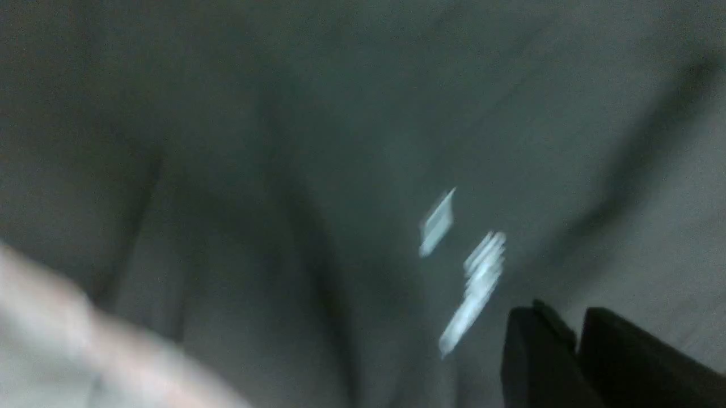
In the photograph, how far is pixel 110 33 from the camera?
24.5cm

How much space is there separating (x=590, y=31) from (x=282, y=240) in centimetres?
17.5

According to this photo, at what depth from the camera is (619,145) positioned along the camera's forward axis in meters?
0.24

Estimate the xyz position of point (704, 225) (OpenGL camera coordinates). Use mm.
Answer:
(156, -6, -244)

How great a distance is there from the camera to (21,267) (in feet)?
0.83

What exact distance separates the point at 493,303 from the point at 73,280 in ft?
0.67

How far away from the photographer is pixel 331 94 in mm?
242

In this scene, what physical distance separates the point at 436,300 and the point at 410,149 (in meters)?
0.07

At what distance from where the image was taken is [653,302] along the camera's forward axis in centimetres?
24.7

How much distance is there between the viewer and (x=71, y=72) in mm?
246

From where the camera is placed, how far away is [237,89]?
9.57 inches

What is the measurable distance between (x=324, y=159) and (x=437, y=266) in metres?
0.07

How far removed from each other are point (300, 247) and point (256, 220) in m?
0.03

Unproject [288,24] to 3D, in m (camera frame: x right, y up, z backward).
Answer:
(-0.040, 0.089, -0.242)

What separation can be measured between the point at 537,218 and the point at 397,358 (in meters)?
0.10

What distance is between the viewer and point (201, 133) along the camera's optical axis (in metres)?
0.24

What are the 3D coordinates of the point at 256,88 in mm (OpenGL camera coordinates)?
(-55, 59, -243)

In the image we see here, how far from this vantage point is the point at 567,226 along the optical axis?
0.24 meters
